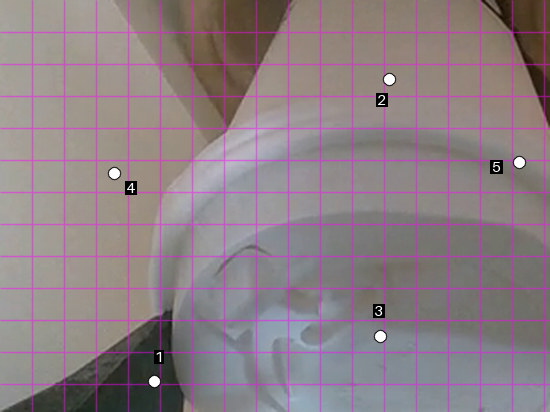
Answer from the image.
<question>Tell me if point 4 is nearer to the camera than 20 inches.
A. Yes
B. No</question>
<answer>A. Yes</answer>
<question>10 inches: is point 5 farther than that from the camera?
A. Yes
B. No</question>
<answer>B. No</answer>
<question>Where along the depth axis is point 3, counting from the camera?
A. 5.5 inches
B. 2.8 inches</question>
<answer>A. 5.5 inches</answer>
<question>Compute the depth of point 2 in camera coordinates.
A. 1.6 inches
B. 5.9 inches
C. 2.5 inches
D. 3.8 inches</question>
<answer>B. 5.9 inches</answer>
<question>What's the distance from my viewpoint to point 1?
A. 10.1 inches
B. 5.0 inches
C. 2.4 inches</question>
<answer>B. 5.0 inches</answer>
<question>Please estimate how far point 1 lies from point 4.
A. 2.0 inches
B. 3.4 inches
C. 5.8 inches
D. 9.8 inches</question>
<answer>C. 5.8 inches</answer>
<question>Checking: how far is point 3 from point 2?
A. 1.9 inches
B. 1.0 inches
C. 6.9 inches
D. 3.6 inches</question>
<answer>A. 1.9 inches</answer>
